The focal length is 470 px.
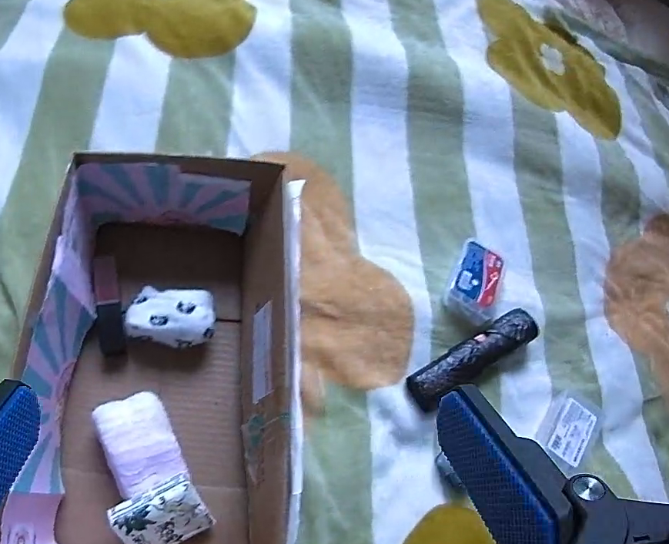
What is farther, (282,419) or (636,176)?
(636,176)

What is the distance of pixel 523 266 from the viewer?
501 mm

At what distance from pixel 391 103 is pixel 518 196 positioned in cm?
18.6

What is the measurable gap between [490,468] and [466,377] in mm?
346

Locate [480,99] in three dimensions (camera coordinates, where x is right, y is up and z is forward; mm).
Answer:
(186, 206, 538)

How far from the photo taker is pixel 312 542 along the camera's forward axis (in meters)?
0.33

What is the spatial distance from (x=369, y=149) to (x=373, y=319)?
19.1 cm

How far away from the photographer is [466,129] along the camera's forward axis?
534 millimetres

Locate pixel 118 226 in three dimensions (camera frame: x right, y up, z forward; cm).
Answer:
(-19.0, 4.0, 38.7)

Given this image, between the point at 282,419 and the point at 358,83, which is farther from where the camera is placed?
the point at 358,83

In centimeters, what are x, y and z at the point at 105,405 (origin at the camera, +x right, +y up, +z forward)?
(-16.1, -9.9, 30.2)

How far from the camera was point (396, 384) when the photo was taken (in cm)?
41.4

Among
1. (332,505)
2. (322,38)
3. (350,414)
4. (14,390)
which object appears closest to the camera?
(14,390)

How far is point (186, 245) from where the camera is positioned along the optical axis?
0.40m

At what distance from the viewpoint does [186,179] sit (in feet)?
1.14

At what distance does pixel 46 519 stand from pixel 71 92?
0.41 meters

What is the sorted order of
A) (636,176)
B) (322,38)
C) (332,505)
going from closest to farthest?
(332,505)
(322,38)
(636,176)

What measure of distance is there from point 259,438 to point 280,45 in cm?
42.2

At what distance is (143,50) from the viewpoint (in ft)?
1.48

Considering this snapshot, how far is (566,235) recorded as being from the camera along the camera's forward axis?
532mm

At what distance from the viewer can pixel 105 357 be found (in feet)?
1.12

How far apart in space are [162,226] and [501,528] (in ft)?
1.25
